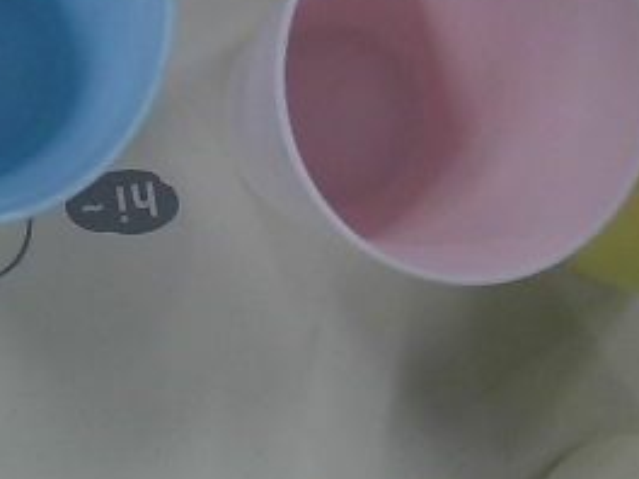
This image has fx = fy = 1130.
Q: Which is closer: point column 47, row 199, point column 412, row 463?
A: Closer: point column 47, row 199
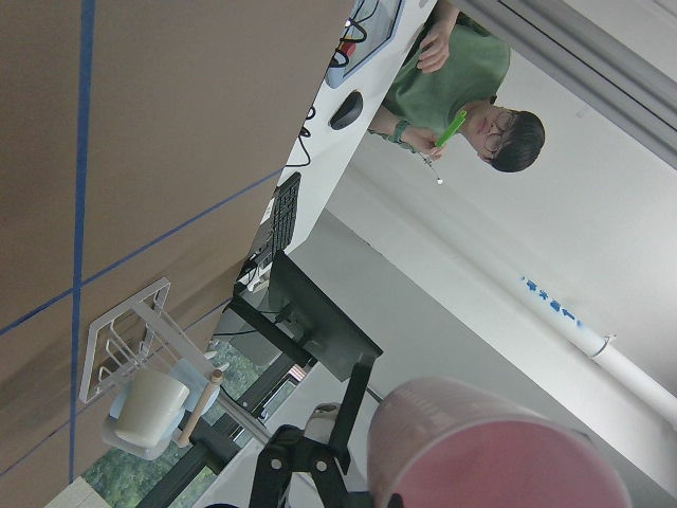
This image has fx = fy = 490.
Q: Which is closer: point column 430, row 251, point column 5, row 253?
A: Closer: point column 5, row 253
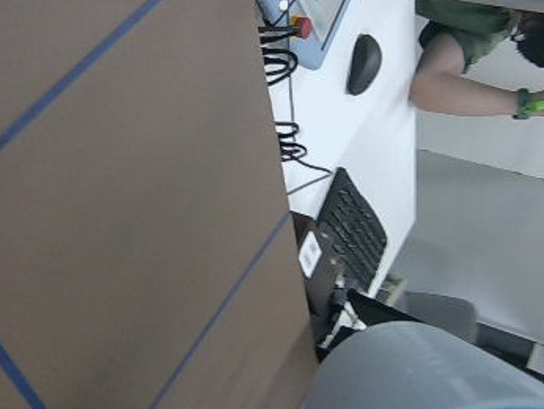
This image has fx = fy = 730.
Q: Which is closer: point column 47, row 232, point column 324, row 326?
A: Closer: point column 47, row 232
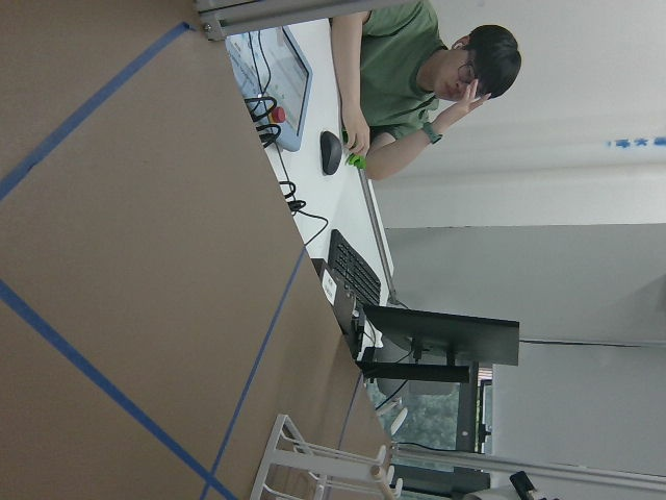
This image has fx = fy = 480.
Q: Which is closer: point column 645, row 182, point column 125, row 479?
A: Closer: point column 125, row 479
